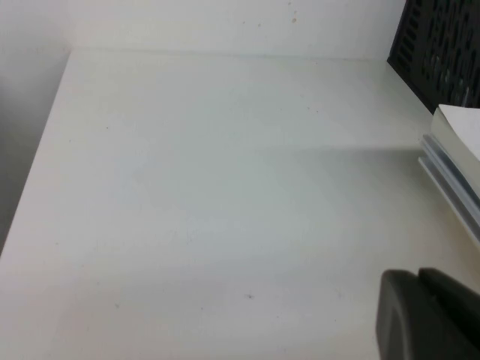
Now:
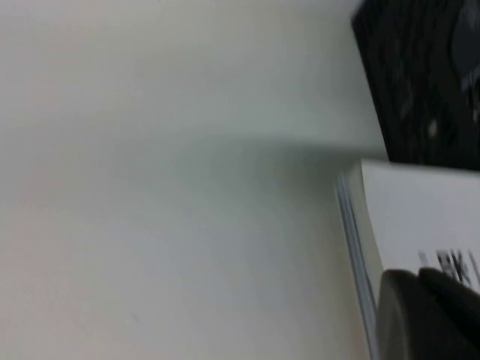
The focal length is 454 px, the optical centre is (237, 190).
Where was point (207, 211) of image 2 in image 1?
[305, 201]
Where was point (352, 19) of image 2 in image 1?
[391, 59]
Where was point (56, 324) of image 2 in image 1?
[184, 294]
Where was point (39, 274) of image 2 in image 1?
[159, 256]
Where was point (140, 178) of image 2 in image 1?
[235, 181]
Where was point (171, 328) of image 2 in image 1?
[298, 295]
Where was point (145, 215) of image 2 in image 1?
[247, 207]
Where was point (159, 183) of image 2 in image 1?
[253, 183]
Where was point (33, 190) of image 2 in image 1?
[142, 195]
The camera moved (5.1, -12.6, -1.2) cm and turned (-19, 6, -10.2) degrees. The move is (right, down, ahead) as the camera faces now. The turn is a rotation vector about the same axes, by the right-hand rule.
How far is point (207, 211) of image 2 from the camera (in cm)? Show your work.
Match in image 1: (305, 201)
Lens distortion: small
Without the rotation = (305, 201) rotated by (19, -6, 10.2) degrees = (269, 56)
Parallax in y = 56 - 211 = -155 px
Pixels from centre = 56 - 190 = -134 px
Depth = (focal length × move down - pixels from centre × move ahead) / parallax = (454 × (-12.6) - (-134) × (-1.2)) / (-155) = (-5720.4 - 160.8) / (-155) = -5881.2 / (-155) = 37.9 cm
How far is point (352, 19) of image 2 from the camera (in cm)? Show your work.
Match in image 1: (391, 59)
Lens distortion: small
Without the rotation = (391, 59) rotated by (19, -6, 10.2) degrees = (396, -88)
Parallax in y = -88 - 19 = -107 px
Pixels from centre = -88 - 190 = -278 px
Depth = (focal length × move down - pixels from centre × move ahead) / parallax = (454 × (-12.6) - (-278) × (-1.2)) / (-107) = (-5720.4 - 333.6) / (-107) = -6054 / (-107) = 56.6 cm
